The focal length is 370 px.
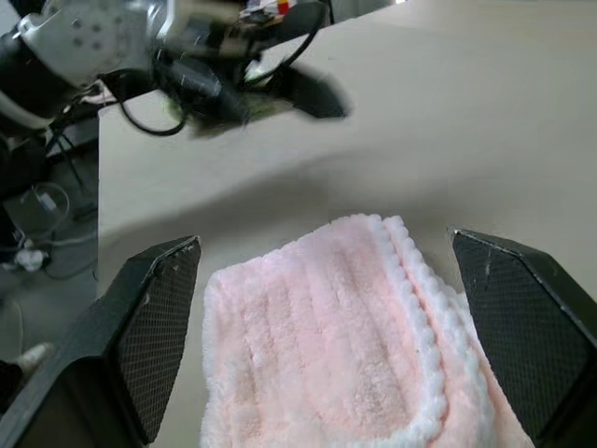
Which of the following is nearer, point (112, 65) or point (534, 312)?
point (534, 312)

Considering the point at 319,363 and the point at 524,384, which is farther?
the point at 319,363

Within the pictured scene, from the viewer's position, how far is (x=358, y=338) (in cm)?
17.4

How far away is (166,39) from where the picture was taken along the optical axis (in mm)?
230

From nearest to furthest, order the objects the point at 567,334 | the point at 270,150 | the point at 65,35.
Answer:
1. the point at 567,334
2. the point at 65,35
3. the point at 270,150

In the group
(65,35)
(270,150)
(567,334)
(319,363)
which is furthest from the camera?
(270,150)

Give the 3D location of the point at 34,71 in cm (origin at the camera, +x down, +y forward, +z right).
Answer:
(-10.9, 26.4, -18.9)

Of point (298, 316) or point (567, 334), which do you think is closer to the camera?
point (567, 334)

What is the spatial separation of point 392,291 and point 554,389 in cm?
12.9

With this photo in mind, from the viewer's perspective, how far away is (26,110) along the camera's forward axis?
0.911 feet

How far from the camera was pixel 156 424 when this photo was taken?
6.9 centimetres

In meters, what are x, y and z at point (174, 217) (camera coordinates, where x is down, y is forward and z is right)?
(-0.004, 0.354, -0.115)

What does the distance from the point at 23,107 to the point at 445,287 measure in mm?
321

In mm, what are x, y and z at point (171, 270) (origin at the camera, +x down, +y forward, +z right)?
(10, 79, -27)

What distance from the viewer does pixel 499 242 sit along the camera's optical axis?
0.085 m

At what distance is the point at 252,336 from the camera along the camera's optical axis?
0.193 metres

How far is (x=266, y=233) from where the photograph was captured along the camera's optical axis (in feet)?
0.967

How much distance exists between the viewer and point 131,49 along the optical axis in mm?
274

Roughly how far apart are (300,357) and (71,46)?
26.7 cm

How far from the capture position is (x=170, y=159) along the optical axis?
0.463 m

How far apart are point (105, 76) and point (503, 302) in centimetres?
31.9

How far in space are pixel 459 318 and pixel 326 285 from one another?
69 mm
